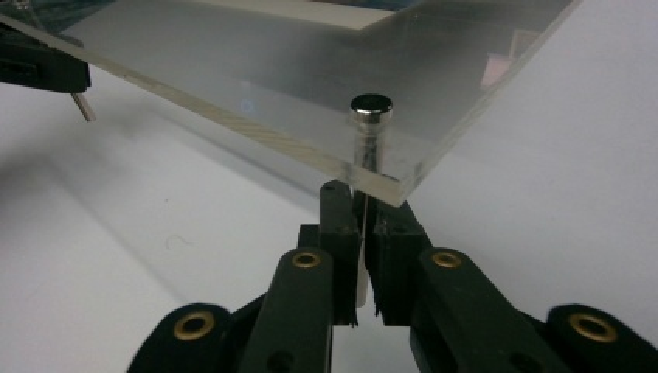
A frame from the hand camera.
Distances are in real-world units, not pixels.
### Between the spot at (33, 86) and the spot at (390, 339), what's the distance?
approx. 22.8 centimeters

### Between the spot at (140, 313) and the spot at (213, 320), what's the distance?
approx. 12.0 centimeters

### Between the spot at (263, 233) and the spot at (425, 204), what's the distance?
approx. 7.8 centimeters

